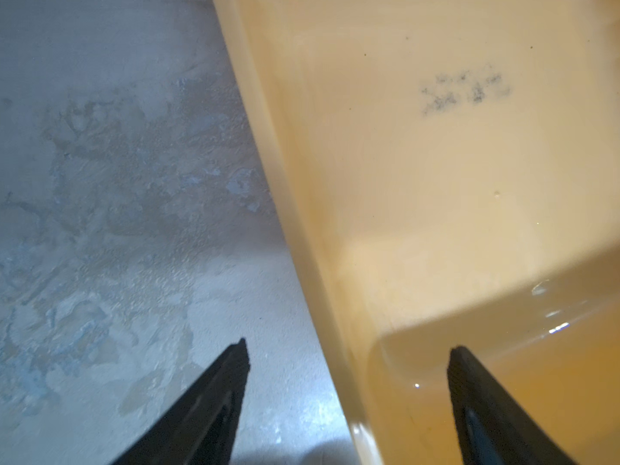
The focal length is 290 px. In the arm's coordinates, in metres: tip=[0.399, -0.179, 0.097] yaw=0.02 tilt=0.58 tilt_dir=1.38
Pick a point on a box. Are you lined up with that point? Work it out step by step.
Box: at (442, 172)
Where the gripper would land: (336, 305)
Error right in the picture ≈ 0.064 m
Error up in the picture ≈ 0.074 m
Picture right, in the arm's axes = (cos(yaw), sin(yaw)) = (cos(0.02), sin(0.02)) = (1.000, 0.020)
Picture up, in the arm's axes = (-sin(yaw), cos(yaw)) = (-0.020, 1.000)
Move = error right · picture right + error up · picture up = 0.064 · (1.000, 0.020) + 0.074 · (-0.020, 1.000) = (0.063, 0.075) m
Goal = tip + move = (0.399, -0.179) + (0.063, 0.075) = (0.462, -0.104) m
Distance to move = √(0.063² + 0.075²) = 0.098 m
Lined up (within 0.02 m)? 0.098 ≥ 0.02, so no
